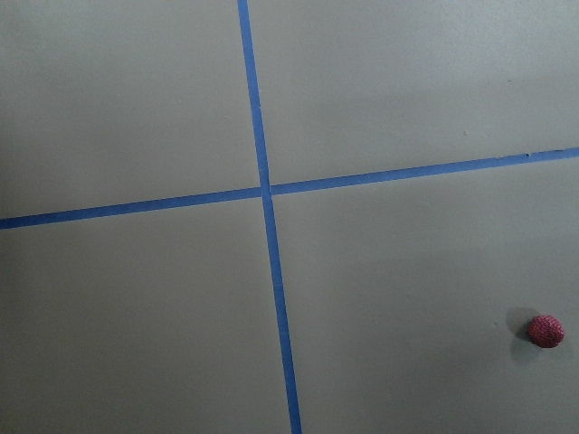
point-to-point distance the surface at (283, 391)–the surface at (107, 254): 21.6 cm
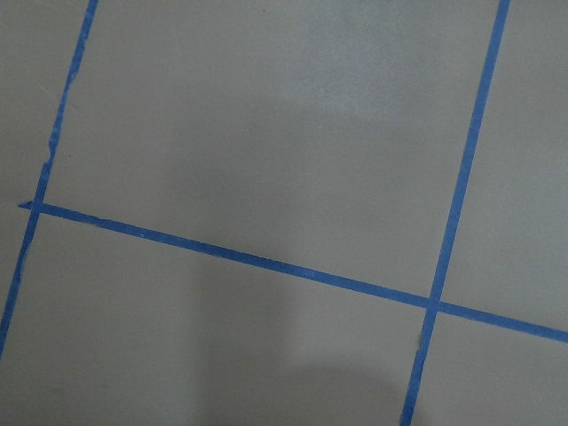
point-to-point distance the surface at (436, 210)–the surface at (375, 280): 8.9 cm
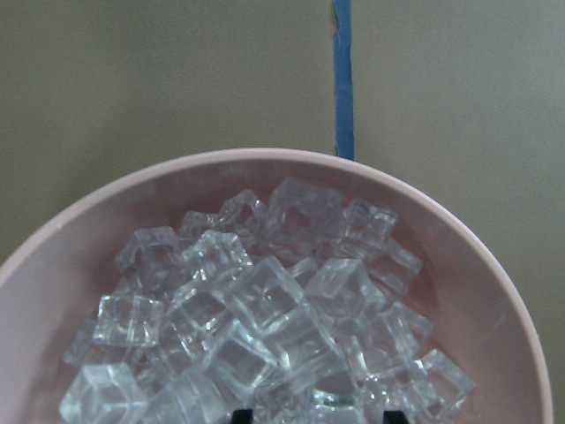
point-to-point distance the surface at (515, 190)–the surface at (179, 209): 19.4 cm
